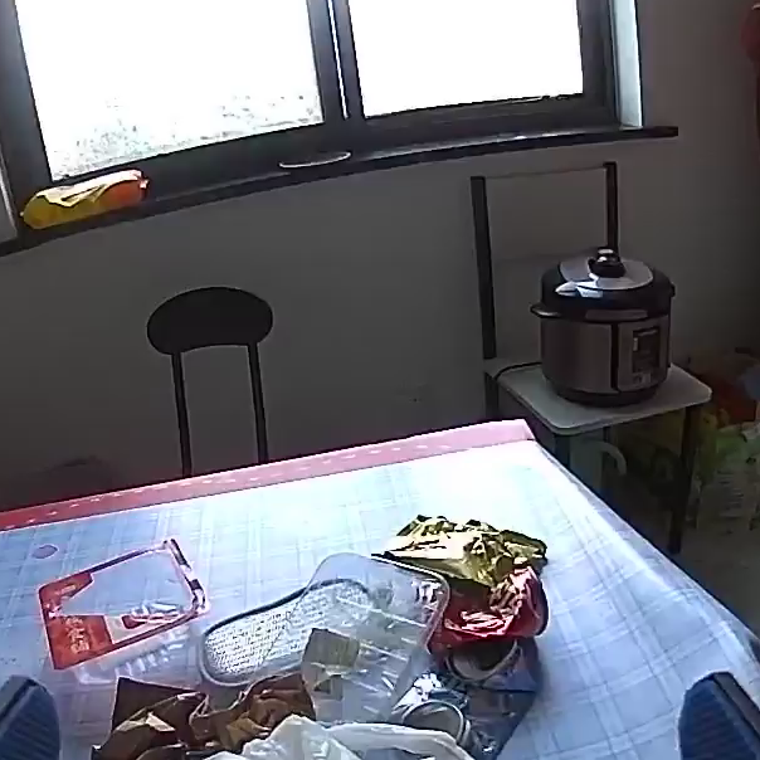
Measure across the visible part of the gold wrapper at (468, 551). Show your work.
True size ~ 11.4 cm
Edges: (399, 531), (523, 568)
Apparent size = sqrt((523 - 399)**2 + (568 - 531)**2) = 129 px
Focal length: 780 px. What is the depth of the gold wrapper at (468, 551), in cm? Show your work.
Distance from the camera = focal length * true size / apparent size = 780 * 11.4 / 129 = 68.9 cm
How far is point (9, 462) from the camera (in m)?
1.62
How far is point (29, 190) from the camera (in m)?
1.47
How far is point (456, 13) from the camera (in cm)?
157.9
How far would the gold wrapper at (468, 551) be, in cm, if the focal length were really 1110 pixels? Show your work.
Distance from the camera = focal length * true size / apparent size = 1110 * 11.4 / 129 = 98.1 cm
